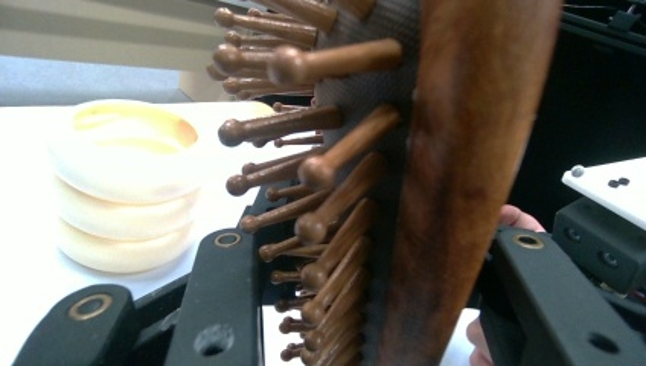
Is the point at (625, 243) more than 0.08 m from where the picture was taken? Yes.
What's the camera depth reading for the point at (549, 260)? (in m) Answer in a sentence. Along the camera's viewing axis, the point at (549, 260) is 0.068 m out.
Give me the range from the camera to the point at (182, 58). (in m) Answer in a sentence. In this image, the depth of the point at (182, 58) is roughly 1.541 m.
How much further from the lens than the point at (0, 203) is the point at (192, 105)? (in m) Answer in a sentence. Seen from the camera, the point at (192, 105) lies further off than the point at (0, 203) by about 0.295 m.
